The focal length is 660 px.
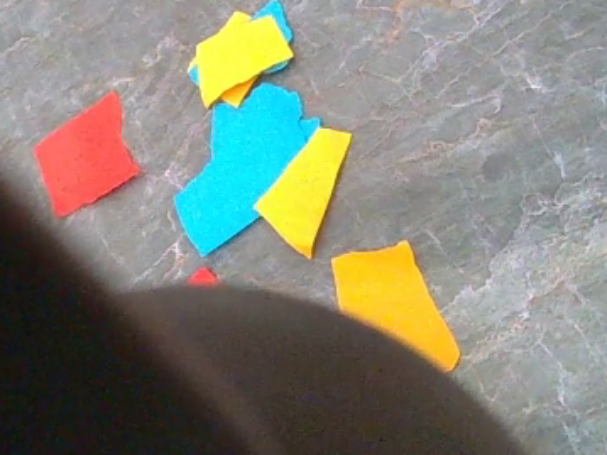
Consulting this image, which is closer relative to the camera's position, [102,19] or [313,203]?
[313,203]

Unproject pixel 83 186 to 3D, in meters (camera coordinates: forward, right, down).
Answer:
(0.383, -0.131, -0.024)

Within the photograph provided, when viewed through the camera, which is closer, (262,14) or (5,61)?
(262,14)

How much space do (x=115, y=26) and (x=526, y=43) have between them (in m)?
0.25

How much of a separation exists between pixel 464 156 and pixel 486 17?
0.07m

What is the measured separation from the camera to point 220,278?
33.9 cm

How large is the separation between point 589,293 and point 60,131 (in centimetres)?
30.6

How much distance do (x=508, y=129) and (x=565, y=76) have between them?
0.03 metres

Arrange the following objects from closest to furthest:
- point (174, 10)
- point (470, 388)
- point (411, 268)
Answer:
point (470, 388), point (411, 268), point (174, 10)

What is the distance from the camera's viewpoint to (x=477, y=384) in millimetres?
288

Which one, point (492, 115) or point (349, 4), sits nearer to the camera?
point (492, 115)

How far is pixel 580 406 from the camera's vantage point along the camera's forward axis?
10.80 inches

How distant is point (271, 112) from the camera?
355mm

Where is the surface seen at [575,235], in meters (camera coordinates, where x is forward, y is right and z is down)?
(0.293, 0.114, 0.003)

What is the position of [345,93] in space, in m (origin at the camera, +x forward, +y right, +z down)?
(0.346, 0.021, -0.069)

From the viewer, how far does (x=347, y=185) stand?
332 mm

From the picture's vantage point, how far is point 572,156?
30.3 cm

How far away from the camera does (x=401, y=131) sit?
0.33m

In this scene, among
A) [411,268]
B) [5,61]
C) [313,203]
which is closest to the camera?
[411,268]

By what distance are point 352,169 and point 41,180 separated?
0.20 metres

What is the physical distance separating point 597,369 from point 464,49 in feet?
0.52

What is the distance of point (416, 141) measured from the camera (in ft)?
1.07

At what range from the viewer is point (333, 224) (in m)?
0.33
